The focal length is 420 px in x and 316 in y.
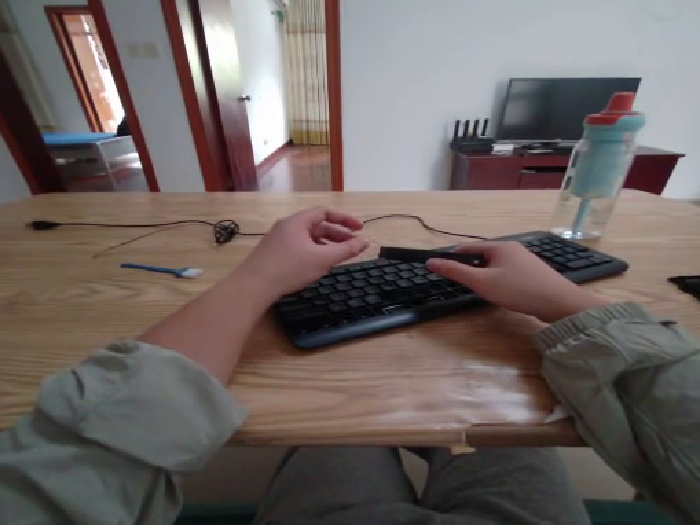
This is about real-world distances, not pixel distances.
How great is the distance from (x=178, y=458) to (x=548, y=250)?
0.484 meters

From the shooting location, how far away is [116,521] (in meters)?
0.196

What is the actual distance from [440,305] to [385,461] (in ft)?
1.200

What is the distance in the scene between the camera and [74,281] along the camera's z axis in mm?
498

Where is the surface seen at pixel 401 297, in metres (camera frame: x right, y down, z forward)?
(0.052, 0.047, 0.426)

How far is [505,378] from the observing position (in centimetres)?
32.5

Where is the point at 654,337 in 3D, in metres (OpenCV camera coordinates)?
(0.194, 0.064, 0.270)

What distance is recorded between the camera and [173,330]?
0.294 m

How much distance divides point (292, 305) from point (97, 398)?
21.0cm

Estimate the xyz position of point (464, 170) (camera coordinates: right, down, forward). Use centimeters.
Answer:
(63.5, -66.6, 241.1)

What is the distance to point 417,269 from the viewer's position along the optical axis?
1.556ft

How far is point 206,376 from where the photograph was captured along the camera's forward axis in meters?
0.246

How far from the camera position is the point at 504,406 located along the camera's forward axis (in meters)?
0.296

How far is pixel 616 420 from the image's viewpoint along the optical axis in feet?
0.851

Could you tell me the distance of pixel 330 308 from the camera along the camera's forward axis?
0.400 meters
